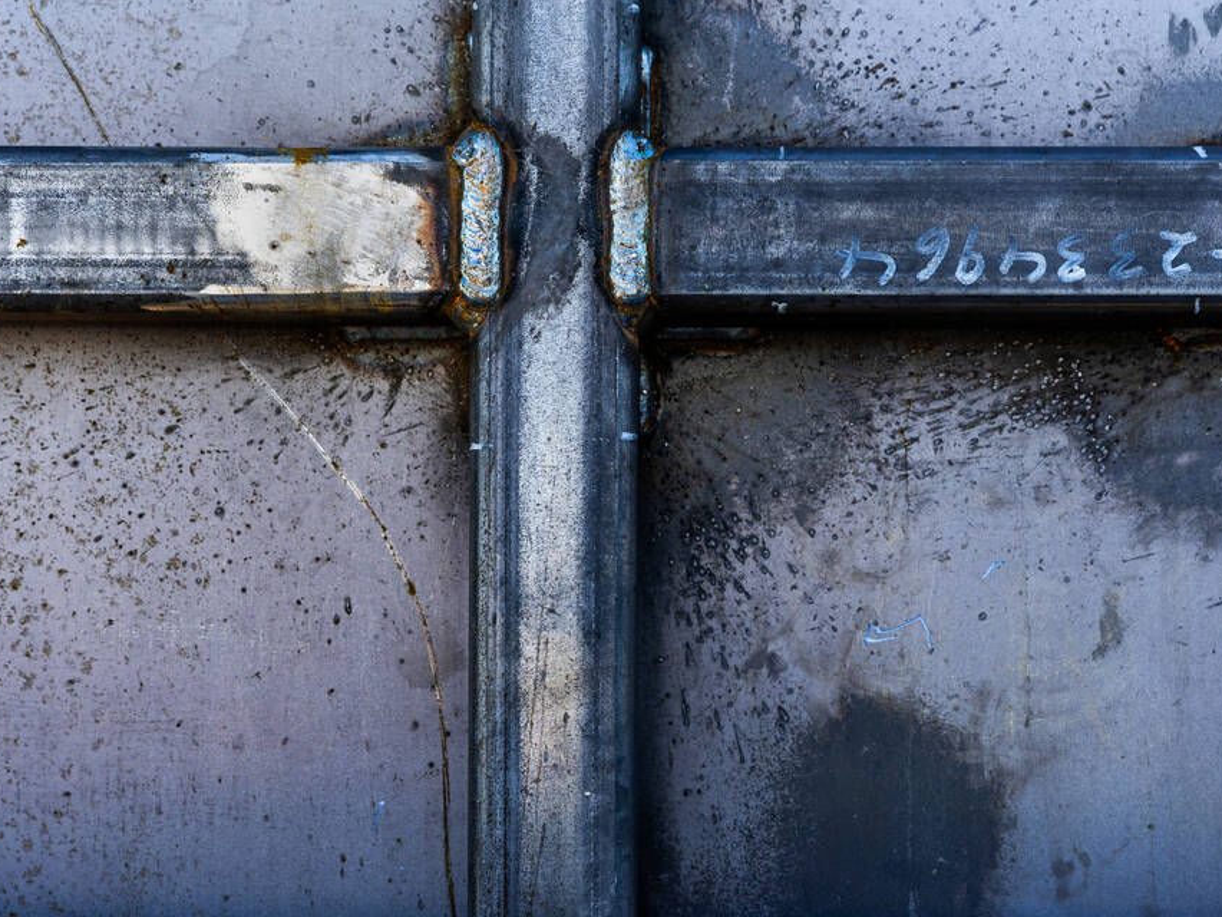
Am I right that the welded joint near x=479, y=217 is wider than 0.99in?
Nope.

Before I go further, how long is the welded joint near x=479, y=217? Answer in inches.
2.4in.

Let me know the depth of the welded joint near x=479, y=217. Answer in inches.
14.1in.

